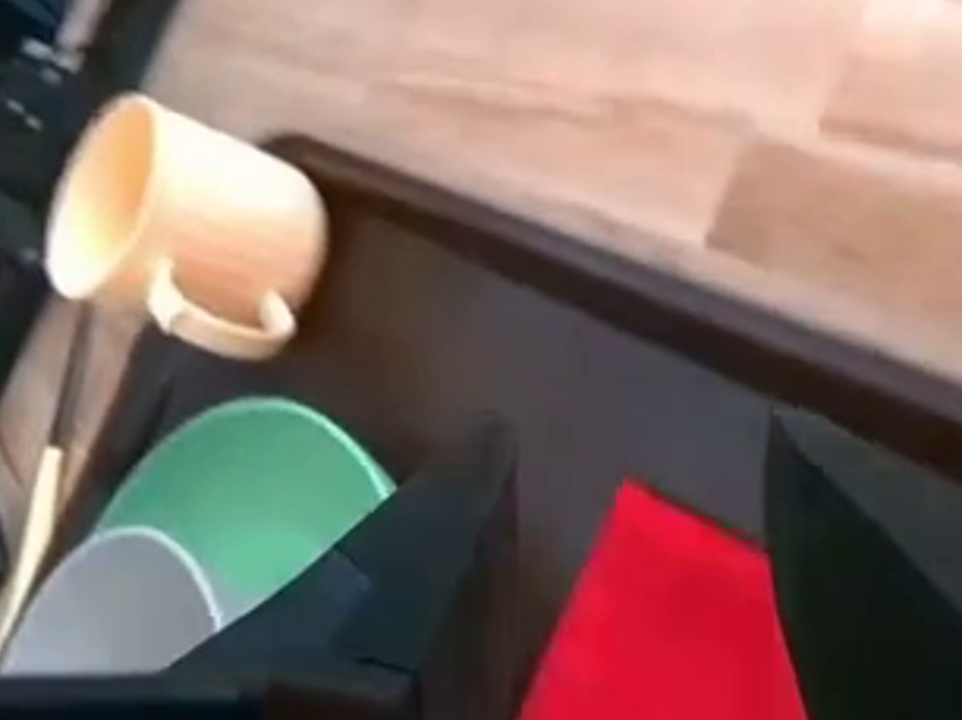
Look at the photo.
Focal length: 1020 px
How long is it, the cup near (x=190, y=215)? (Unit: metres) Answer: ~0.12 metres
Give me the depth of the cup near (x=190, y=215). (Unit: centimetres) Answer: ~39 centimetres
